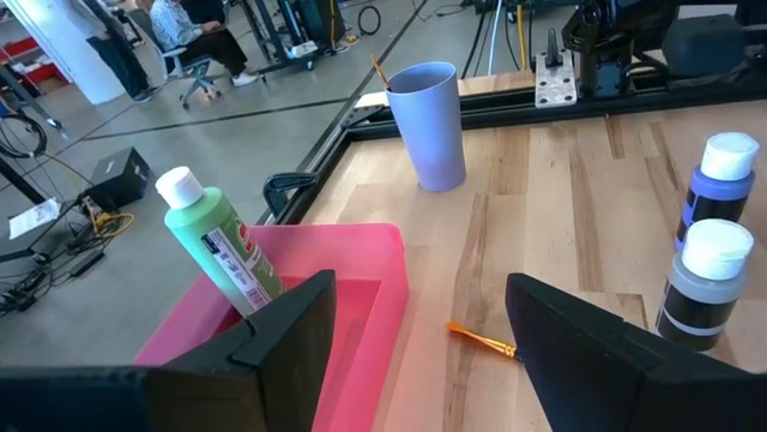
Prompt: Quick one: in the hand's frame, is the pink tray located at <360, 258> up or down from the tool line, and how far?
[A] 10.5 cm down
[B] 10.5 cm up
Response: A

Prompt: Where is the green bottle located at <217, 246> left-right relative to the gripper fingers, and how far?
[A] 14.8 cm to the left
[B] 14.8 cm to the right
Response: A

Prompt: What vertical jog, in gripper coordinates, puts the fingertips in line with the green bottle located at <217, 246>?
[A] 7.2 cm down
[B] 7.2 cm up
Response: A

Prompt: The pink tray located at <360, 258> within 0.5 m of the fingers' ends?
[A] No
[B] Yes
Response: B

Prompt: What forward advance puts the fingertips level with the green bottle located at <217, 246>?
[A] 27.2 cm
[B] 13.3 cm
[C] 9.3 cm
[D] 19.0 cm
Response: D

